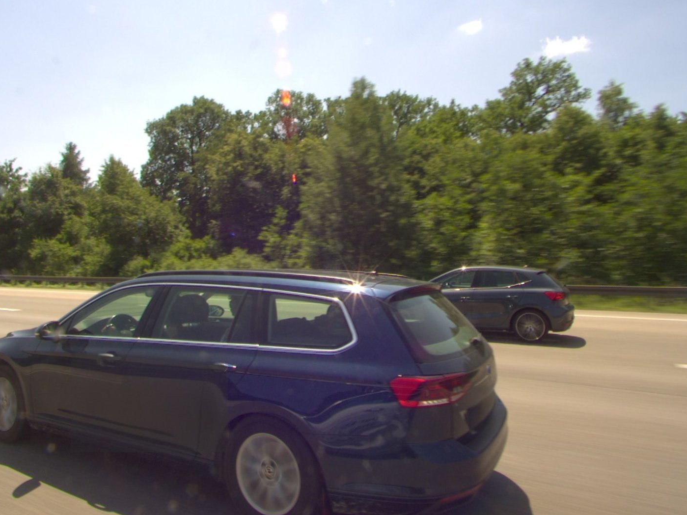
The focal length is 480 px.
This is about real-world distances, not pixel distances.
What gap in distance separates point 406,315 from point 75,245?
4635 cm

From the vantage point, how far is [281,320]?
2.79 m

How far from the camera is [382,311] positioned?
8.39 feet

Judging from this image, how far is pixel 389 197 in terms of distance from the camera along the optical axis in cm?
2646

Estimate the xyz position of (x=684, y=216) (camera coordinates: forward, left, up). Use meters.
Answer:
(20.79, -13.61, 1.57)

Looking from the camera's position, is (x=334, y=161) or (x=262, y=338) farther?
(x=334, y=161)

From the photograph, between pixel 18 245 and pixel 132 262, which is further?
pixel 18 245

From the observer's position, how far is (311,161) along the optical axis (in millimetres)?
27203

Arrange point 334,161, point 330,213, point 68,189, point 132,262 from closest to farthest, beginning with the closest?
point 334,161 < point 330,213 < point 132,262 < point 68,189

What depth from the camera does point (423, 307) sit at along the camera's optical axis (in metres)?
2.50

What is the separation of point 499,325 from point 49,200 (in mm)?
52064

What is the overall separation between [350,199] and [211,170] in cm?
2295

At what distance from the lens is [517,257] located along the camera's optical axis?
75.8ft

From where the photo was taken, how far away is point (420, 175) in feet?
129

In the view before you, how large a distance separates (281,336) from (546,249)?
21.7m

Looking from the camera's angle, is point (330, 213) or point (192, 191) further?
point (192, 191)

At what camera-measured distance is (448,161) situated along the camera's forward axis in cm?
4400

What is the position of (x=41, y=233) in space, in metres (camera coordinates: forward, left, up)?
(42.20, 27.87, 2.17)

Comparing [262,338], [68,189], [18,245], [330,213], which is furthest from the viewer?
[68,189]

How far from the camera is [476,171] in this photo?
34699 mm

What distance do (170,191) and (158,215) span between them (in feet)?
59.5

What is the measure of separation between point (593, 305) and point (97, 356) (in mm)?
8487

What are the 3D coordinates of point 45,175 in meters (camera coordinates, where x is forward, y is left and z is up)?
(45.02, 29.34, 7.78)
